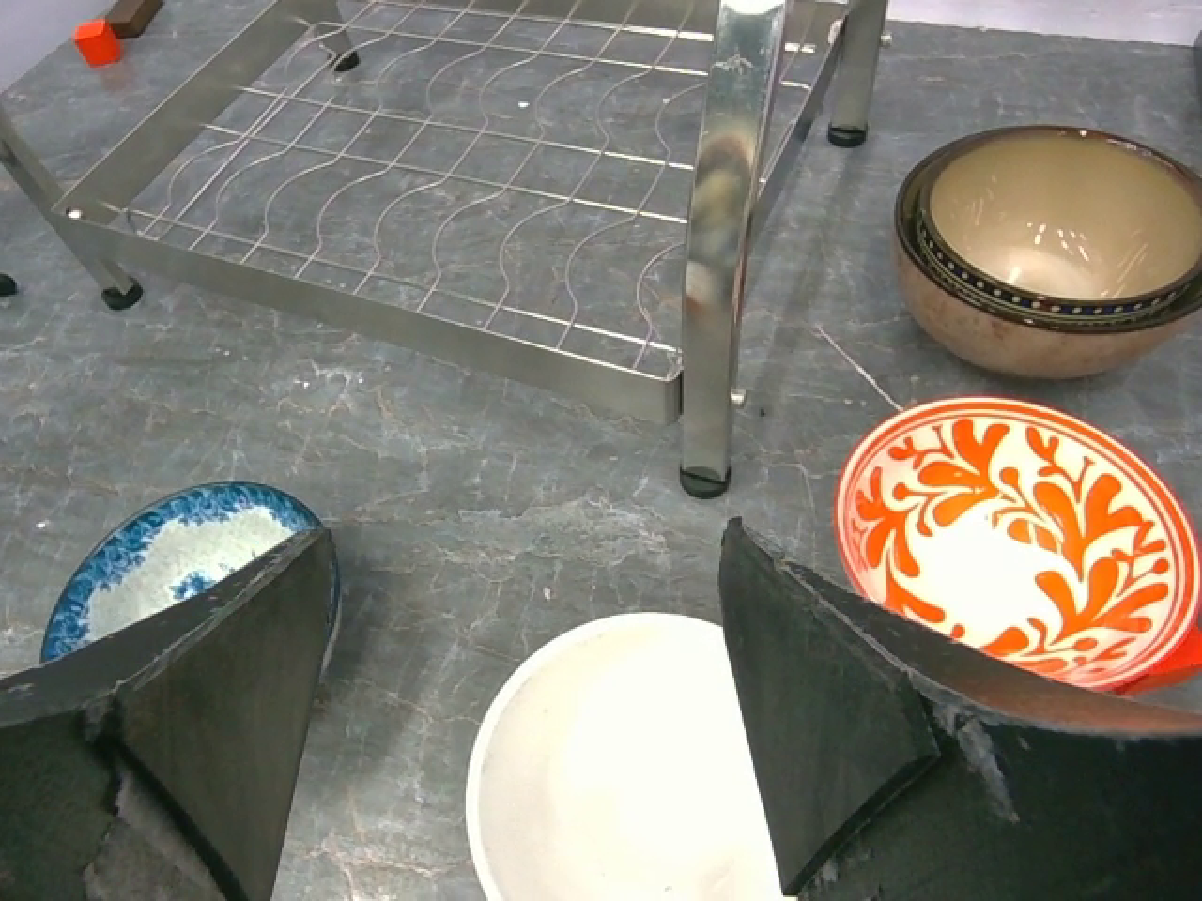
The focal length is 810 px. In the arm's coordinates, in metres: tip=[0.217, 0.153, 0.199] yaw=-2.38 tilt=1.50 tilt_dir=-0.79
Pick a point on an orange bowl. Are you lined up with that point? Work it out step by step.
Orange bowl: at (1015, 534)
Going straight down, the gripper lands at: (598, 764)
Offset right in the picture ≈ 0.165 m
Offset up in the picture ≈ 0.085 m
Picture right, in the arm's axes = (cos(yaw), sin(yaw)) = (cos(-2.38), sin(-2.38)) = (-0.724, -0.690)
Picture up, in the arm's axes = (-sin(yaw), cos(yaw)) = (0.690, -0.724)
Move = offset right × picture right + offset up × picture up = 0.165 × (-0.724, -0.690) + 0.085 × (0.690, -0.724) = (-0.061, -0.175) m
New position = tip + move = (0.217, 0.153) + (-0.061, -0.175) = (0.156, -0.022) m
Length of the move = √((-0.061)² + (-0.175)²) = 0.185 m
Lined up (within 0.02 m)? 0.185 ≥ 0.02, so no
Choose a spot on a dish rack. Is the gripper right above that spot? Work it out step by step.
Dish rack: at (474, 177)
Going straight down, the gripper lands at: (598, 764)
Offset right in the picture ≈ -0.068 m
Offset up in the picture ≈ 0.375 m
Picture right, in the arm's axes = (cos(yaw), sin(yaw)) = (cos(-2.38), sin(-2.38)) = (-0.724, -0.690)
Picture up, in the arm's axes = (-sin(yaw), cos(yaw)) = (0.690, -0.724)
Move = offset right × picture right + offset up × picture up = -0.068 × (-0.724, -0.690) + 0.375 × (0.690, -0.724) = (0.308, -0.225) m
New position = tip + move = (0.217, 0.153) + (0.308, -0.225) = (0.525, -0.072) m
Length of the move = √(0.308² + (-0.225)²) = 0.381 m
Lined up (within 0.02 m)? 0.381 ≥ 0.02, so no
